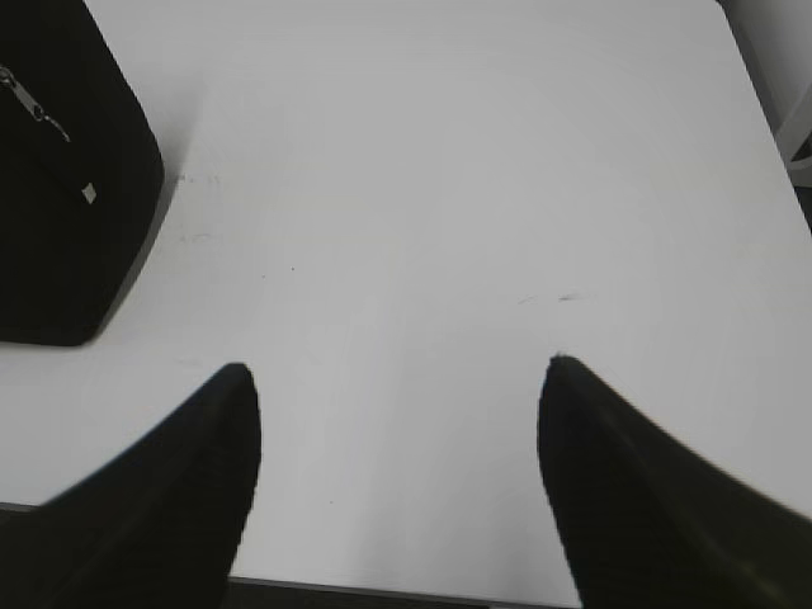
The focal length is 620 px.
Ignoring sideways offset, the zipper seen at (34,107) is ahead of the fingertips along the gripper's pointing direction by 9 inches.
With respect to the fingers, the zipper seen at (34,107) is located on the left.
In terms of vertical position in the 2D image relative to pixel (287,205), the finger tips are further down.
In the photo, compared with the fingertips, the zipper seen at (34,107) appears higher.
